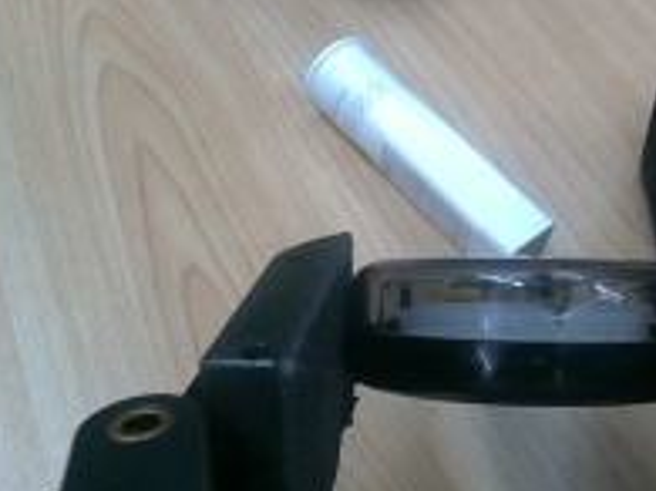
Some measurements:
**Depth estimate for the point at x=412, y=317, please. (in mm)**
88 millimeters

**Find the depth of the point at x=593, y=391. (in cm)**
8.3 centimeters

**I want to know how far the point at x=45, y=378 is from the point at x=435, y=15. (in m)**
0.184 meters

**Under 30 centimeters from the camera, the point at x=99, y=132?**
Yes

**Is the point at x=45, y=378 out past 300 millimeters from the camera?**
No

